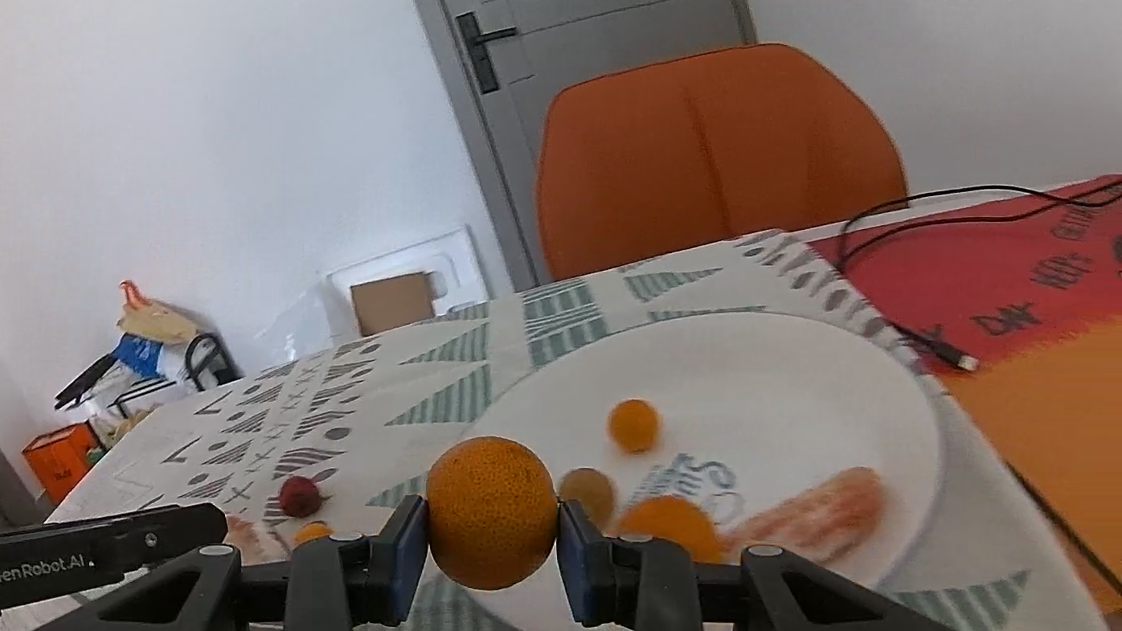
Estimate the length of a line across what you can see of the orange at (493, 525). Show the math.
Real size ~ 3.3 cm
Edges: (486, 437), (499, 588)
Size in pixels = sqrt((499 - 486)**2 + (588 - 437)**2) = 152 px
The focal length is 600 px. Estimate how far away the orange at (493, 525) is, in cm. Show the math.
Distance from the camera = focal length * real size / size in pixels = 600 * 3.3 / 152 = 13.0 cm
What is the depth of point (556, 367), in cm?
30.7
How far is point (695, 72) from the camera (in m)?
0.69
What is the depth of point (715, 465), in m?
0.25
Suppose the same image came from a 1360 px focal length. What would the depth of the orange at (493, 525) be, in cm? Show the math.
Distance from the camera = focal length * real size / size in pixels = 1360 * 3.3 / 152 = 29.5 cm
